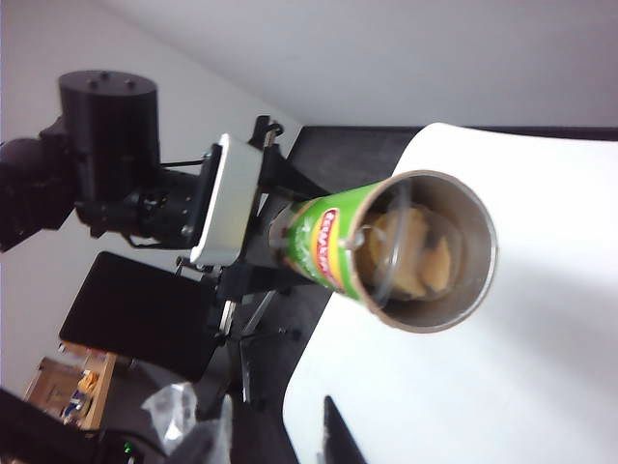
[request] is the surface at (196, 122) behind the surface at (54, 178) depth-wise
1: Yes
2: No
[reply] 1
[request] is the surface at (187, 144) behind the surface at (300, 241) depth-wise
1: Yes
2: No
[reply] 1
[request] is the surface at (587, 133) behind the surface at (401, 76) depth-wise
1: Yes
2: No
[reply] 2
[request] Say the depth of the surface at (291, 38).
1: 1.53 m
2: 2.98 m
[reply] 1
